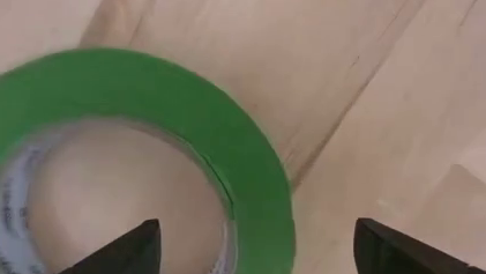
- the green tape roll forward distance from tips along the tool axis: 11 mm
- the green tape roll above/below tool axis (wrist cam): 41 mm up
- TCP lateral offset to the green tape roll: 53 mm left
